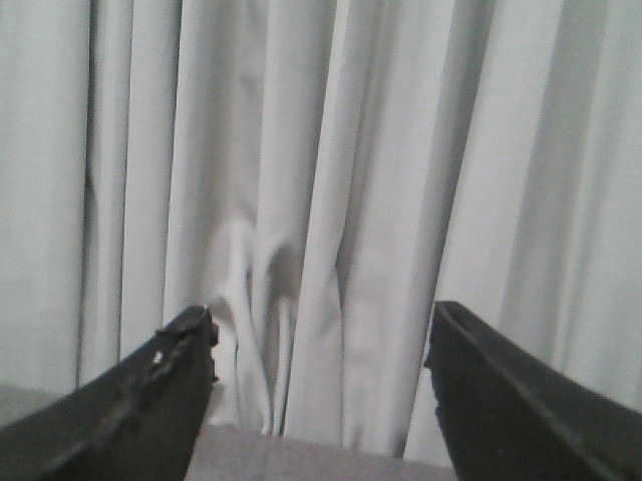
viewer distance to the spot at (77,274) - 708 millimetres
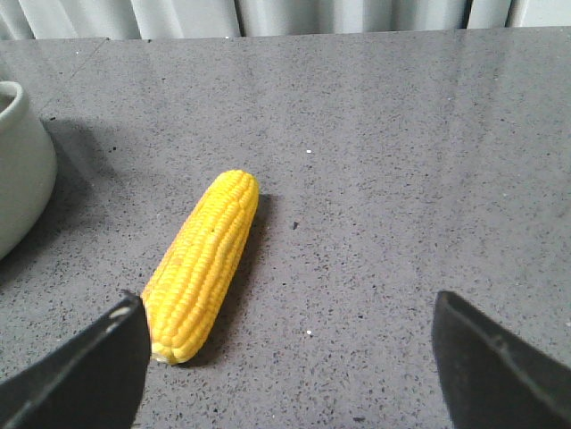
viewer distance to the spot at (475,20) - 565 millimetres
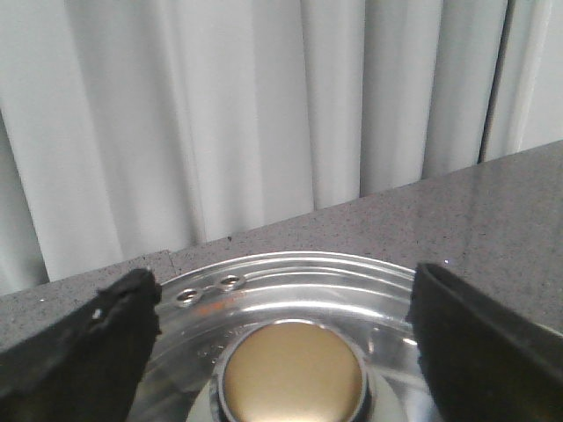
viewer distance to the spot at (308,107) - 542 millimetres
